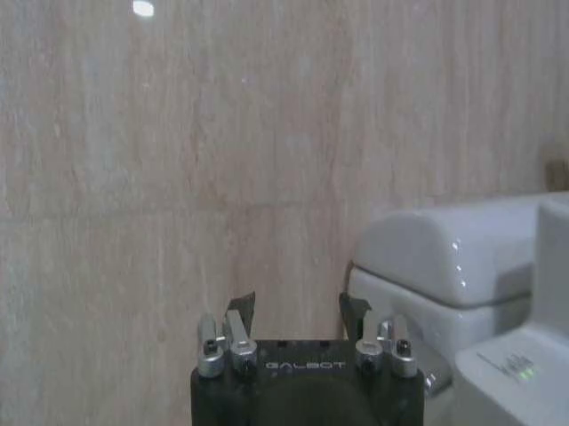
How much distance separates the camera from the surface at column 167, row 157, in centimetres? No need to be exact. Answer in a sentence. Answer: The camera sees the surface at column 167, row 157 at a depth of 32 centimetres.
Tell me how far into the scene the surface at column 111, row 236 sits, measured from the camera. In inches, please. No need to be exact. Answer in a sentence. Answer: In this image, the depth of the surface at column 111, row 236 is roughly 12 inches.
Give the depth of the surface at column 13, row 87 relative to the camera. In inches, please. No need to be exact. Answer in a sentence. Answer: From the lens, the surface at column 13, row 87 is about 11 inches away.
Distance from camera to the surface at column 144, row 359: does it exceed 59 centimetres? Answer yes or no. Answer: no
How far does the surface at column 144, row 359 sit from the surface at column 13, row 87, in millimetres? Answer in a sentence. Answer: The straight-line distance between the surface at column 13, row 87 and the surface at column 144, row 359 is 233 millimetres.
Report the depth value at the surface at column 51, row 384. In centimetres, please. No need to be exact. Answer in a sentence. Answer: From where the picture was taken, the surface at column 51, row 384 is about 27 centimetres away.
